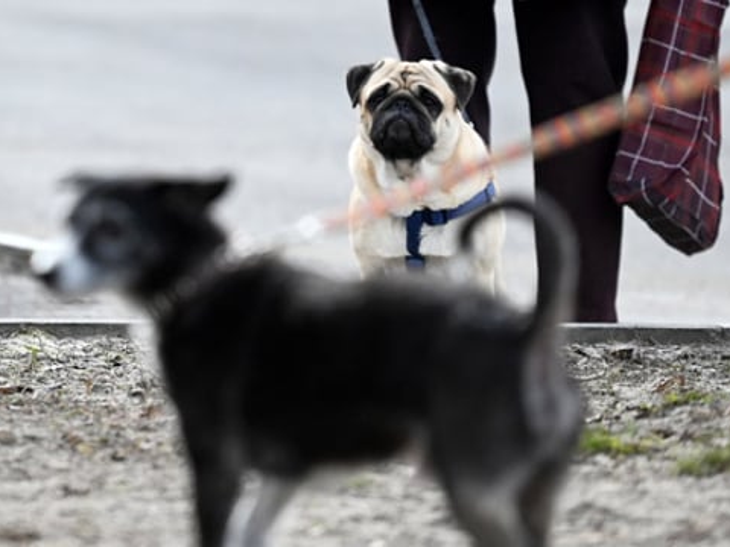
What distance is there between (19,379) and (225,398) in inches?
236

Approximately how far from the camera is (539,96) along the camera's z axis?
15.3 metres

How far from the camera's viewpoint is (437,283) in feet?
26.1

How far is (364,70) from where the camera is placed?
52.2ft

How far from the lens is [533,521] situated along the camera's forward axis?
7.99 m

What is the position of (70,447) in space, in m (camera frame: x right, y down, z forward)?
(-0.75, 0.44, 11.92)

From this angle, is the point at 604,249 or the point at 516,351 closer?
the point at 516,351

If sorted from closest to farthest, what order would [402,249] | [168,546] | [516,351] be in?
[516,351], [168,546], [402,249]

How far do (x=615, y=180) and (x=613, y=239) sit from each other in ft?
2.09

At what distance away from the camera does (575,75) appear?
49.3ft

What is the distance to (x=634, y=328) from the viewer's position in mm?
15240

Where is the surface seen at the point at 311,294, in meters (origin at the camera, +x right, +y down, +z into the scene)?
(-0.09, 0.04, 7.99)

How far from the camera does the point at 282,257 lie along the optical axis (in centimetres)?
848

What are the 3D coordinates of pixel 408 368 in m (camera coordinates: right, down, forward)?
(0.07, 0.16, 7.64)

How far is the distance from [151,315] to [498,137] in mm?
17246

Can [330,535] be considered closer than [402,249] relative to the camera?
Yes

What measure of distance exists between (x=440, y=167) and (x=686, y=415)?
293cm

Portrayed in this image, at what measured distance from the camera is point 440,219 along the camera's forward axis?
15006 millimetres

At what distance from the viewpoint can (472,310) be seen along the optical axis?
7.66 meters

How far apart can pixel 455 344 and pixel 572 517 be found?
9.21 feet

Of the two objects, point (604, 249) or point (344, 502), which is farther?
point (604, 249)

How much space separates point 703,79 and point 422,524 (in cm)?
142

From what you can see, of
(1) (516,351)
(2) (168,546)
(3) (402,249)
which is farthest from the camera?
(3) (402,249)
